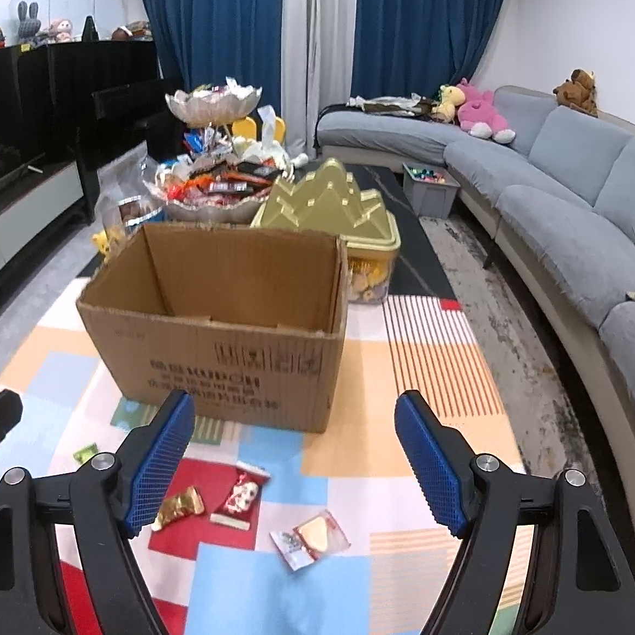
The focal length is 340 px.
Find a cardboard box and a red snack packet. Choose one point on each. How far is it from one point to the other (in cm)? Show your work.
Cardboard box: pixel (249, 348), depth ≈ 24.3 cm
Red snack packet: pixel (236, 510), depth ≈ 24.6 cm
Offset across the image ≈ 14.7 cm
Depth offset = 24.6 − 24.3 = 0.3 cm
Straight-line distance = √(offset across the image² + depth offset²) = √(14.7² + 0.3²) = 14.7 cm
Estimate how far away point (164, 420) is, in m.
0.094
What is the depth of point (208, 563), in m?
0.217
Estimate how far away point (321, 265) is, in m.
0.360
